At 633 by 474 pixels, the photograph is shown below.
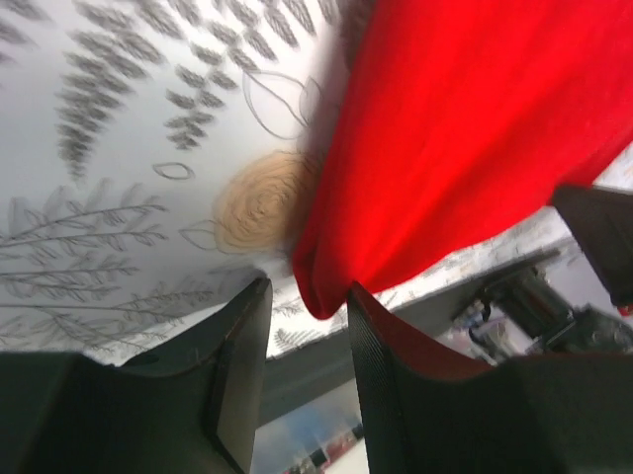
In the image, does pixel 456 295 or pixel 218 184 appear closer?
pixel 218 184

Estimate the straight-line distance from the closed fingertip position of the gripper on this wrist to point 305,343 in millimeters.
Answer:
89

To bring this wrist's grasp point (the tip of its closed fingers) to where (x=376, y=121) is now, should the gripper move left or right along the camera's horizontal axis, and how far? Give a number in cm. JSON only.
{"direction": "right", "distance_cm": 1.9}

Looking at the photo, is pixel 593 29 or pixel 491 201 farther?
pixel 491 201

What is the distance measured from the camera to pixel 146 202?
0.304 ft

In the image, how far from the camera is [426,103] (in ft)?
0.360

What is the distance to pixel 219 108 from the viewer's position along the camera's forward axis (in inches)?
3.34

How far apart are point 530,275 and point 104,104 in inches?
18.84

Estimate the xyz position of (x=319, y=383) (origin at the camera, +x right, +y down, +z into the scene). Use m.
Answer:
(0.009, 0.118, 0.320)

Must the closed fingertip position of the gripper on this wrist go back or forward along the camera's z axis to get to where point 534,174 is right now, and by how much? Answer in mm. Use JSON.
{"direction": "forward", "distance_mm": 38}

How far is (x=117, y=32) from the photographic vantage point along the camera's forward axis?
6.4cm

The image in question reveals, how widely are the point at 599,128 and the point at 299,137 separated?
19.0cm

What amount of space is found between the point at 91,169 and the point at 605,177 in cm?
40.7

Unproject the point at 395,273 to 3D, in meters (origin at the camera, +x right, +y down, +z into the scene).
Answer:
(0.038, 0.014, 0.172)

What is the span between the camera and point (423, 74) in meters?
0.100

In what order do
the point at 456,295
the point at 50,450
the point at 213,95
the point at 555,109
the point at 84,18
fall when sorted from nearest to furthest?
the point at 50,450
the point at 84,18
the point at 213,95
the point at 555,109
the point at 456,295

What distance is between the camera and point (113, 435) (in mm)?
40

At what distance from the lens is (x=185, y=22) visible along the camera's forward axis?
0.225ft

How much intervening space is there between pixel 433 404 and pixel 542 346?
45.3 centimetres

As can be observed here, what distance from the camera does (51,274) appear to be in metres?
0.092

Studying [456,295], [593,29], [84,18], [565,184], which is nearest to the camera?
[84,18]

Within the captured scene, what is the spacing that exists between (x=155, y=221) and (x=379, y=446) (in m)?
0.074

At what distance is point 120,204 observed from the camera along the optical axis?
0.292ft

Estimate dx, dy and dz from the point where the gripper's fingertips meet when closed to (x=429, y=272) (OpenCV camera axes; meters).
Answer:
(0.082, 0.003, 0.109)

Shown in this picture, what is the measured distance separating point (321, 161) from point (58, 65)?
7.0cm

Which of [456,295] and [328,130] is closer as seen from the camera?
[328,130]

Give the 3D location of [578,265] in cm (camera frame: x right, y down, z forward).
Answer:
(47.3, 4.3, 67.4)
